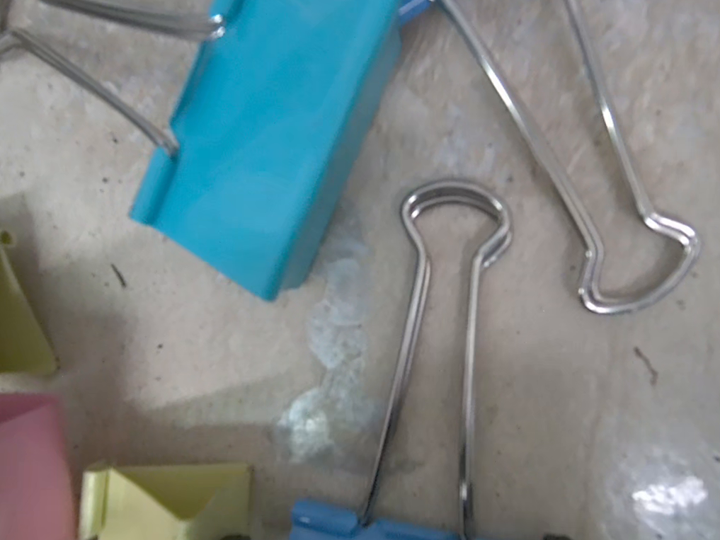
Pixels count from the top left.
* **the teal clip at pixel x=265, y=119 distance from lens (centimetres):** 9
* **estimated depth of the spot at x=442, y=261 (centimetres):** 10
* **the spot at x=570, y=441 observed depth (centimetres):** 9
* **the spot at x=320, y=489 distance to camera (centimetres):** 10
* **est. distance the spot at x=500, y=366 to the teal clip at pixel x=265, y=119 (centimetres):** 6
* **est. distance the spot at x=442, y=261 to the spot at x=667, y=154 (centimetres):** 5
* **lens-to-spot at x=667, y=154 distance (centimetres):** 9
